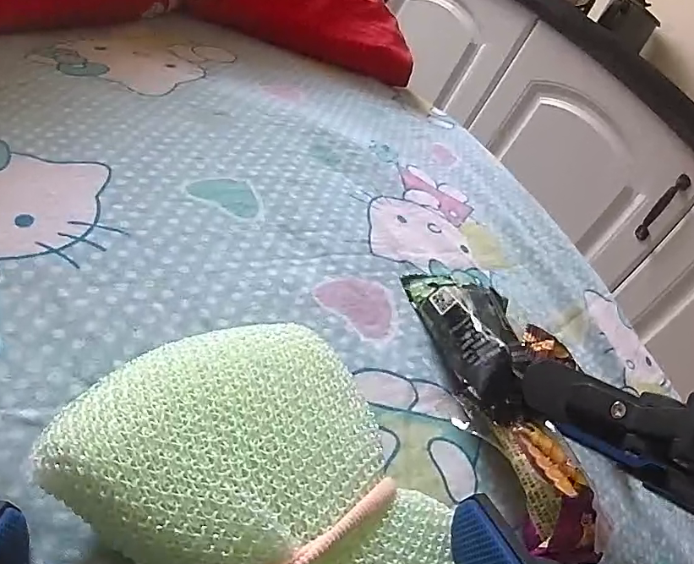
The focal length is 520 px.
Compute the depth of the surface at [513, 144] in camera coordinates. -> Approximately 34.8 in.
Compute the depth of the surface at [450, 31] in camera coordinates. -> Approximately 37.5 in.
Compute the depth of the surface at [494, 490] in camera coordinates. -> Approximately 6.9 in.
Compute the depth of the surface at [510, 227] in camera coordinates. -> Approximately 13.0 in.
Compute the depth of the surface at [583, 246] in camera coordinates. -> Approximately 31.5 in.
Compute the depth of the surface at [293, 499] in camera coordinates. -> Approximately 3.8 in.
